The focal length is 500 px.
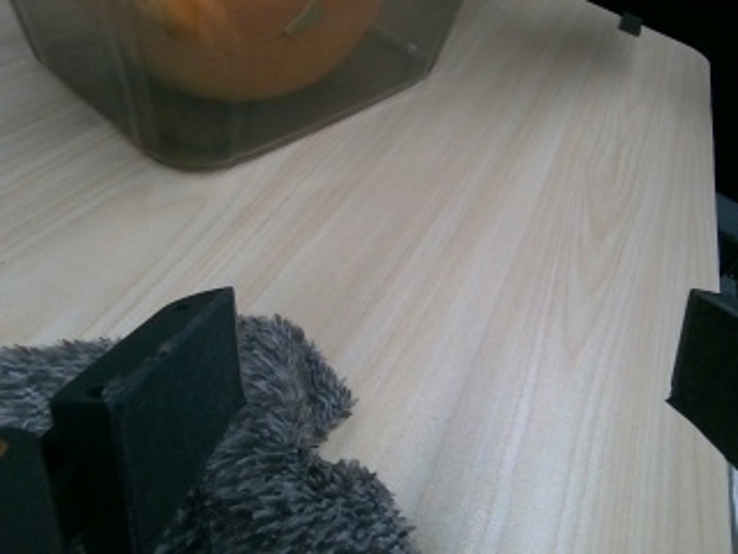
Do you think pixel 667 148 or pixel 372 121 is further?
pixel 667 148

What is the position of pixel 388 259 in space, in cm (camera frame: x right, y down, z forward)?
(0.9, -0.7, 21.5)

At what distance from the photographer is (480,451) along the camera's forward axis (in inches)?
6.59

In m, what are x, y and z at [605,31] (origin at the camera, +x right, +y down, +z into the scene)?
(0.216, -0.224, 0.437)

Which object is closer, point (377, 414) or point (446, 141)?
point (377, 414)

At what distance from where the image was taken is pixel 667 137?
33.5cm

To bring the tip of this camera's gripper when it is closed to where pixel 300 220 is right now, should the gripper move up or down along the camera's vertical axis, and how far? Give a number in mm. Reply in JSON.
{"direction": "up", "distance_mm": 32}

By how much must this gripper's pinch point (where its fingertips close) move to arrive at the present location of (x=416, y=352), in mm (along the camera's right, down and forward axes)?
(-2, 21, 76)

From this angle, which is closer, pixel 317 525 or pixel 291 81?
pixel 317 525

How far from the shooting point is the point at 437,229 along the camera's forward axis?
0.232 metres

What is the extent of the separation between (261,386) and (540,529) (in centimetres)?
10.0

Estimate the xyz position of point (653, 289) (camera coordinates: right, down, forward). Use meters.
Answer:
(0.140, 0.006, 0.234)

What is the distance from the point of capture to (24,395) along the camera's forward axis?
0.433 ft

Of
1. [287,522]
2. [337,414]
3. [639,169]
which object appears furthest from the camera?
[639,169]

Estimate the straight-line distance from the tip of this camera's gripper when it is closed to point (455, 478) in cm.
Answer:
7.6

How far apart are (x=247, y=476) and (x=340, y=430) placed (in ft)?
0.198

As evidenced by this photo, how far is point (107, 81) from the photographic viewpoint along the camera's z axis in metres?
0.209

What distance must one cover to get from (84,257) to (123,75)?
0.230ft

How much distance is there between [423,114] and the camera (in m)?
0.291

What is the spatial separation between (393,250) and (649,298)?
0.126 metres

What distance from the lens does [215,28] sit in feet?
0.596

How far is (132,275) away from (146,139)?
2.52 inches

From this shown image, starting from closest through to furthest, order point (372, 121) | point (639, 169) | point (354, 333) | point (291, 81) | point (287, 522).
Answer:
point (287, 522)
point (354, 333)
point (291, 81)
point (372, 121)
point (639, 169)

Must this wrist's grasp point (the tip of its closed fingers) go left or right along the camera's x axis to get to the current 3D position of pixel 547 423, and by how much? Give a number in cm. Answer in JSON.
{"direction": "right", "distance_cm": 4.6}

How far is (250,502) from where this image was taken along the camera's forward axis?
4.03 inches

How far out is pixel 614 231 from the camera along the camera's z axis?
25.7 cm

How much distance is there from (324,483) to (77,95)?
0.224m
